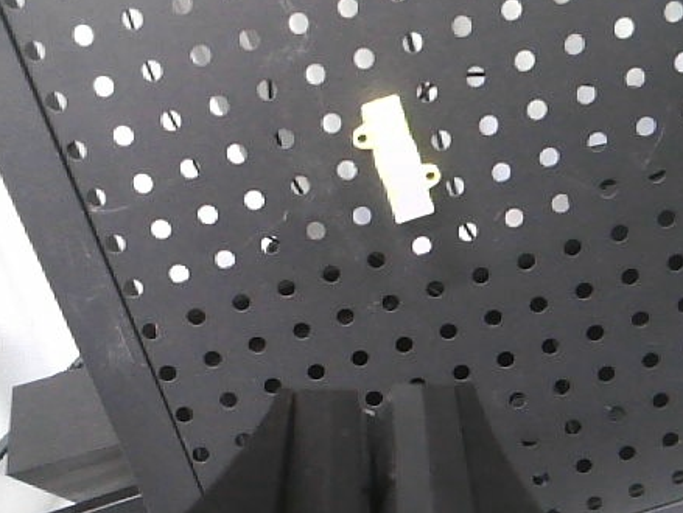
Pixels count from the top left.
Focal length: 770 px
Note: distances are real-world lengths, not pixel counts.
<question>Measure the straight-line distance from the spot at 486,244 to the spot at 613,33.</question>
<answer>Approx. 0.075 m.</answer>
<question>Can you measure the spot at 563,22 to the spot at 591,305?</question>
<answer>Approx. 0.091 m.</answer>
<question>Find out if the spot at 324,321 is farther than 0.57 m from the camera
(yes/no)</question>
<answer>No.</answer>
<question>i need the depth for the spot at 563,22</question>
<answer>Approx. 0.228 m.</answer>
